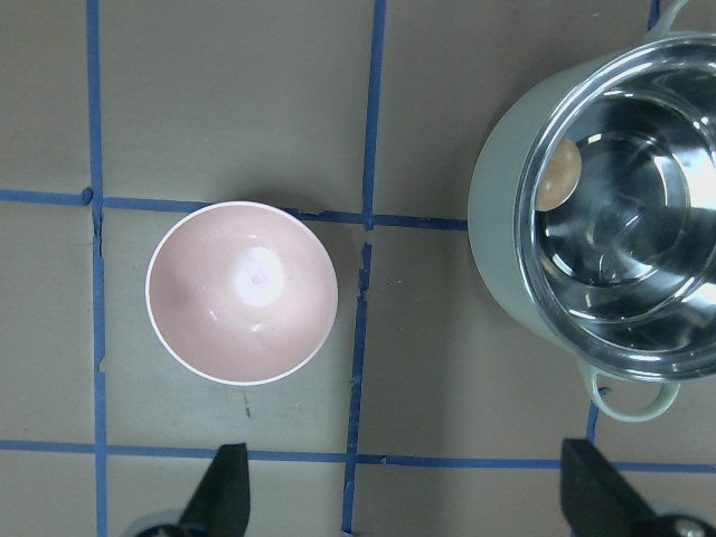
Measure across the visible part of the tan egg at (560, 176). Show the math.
True span: about 5.6 cm
Edge pixels: (546, 210), (575, 145)
Span in the image = sqrt((575 - 546)^2 + (210 - 145)^2) = 71 px
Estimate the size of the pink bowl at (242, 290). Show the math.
True span: about 14.8 cm
Edge pixels: (145, 293), (337, 293)
Span in the image = 337 - 145 = 192 px
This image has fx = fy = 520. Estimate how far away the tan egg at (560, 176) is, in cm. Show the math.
Depth = focal length * true span / span in the image = 520 * 5.6 / 71 = 41.0 cm
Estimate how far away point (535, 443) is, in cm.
51.9
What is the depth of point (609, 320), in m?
0.43
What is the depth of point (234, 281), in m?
0.46
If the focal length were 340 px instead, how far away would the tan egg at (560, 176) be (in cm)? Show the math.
Depth = focal length * true span / span in the image = 340 * 5.6 / 71 = 26.8 cm
